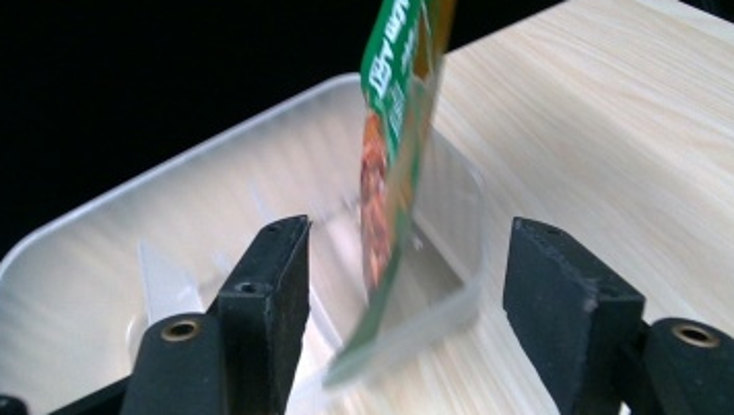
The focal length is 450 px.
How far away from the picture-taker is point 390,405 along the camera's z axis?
0.235 metres

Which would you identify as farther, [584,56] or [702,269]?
[584,56]

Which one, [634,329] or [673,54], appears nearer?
[634,329]

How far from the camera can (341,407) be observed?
0.241 m

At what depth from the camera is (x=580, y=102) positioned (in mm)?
345

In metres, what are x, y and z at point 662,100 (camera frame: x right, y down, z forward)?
(0.214, -0.078, 0.325)

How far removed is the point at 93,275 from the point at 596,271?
0.940ft

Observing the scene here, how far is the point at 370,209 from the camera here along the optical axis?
0.729ft

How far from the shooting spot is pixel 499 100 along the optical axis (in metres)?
0.369

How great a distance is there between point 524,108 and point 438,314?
0.215m

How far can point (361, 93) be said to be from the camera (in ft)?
0.923

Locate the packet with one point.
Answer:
[396, 124]

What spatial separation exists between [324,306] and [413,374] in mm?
73

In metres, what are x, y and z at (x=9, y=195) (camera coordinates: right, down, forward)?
(-0.697, -0.024, 0.863)

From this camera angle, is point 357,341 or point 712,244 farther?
point 712,244

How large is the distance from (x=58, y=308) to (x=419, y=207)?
22.6 centimetres

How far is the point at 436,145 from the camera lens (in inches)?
9.17

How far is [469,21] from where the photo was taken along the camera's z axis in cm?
112.1

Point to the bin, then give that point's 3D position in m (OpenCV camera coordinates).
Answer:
(83, 238), at (-0.166, 0.018, 0.259)
